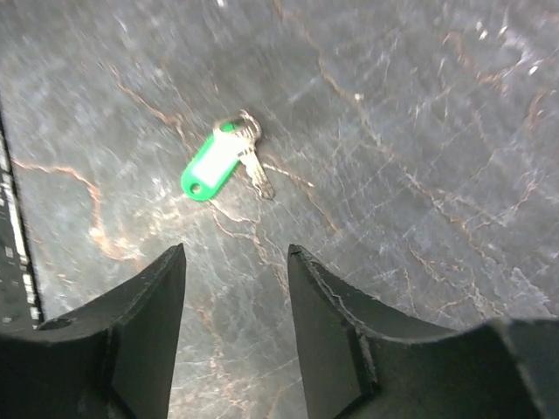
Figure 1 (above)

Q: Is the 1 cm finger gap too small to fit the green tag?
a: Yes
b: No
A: a
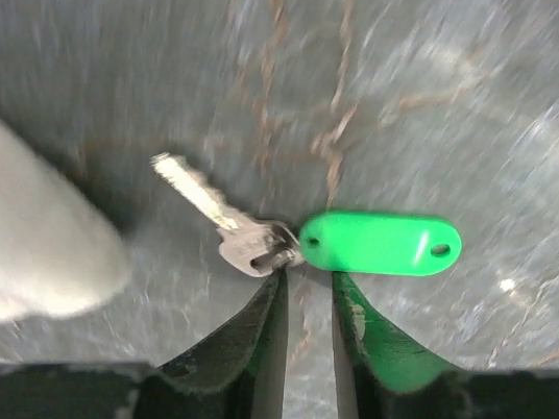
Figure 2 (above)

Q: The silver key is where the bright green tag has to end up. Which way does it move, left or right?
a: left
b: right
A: a
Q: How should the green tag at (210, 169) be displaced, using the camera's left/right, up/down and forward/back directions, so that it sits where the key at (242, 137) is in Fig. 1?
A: Right: 1.9 cm / up: 1.8 cm / forward: 0.1 cm.
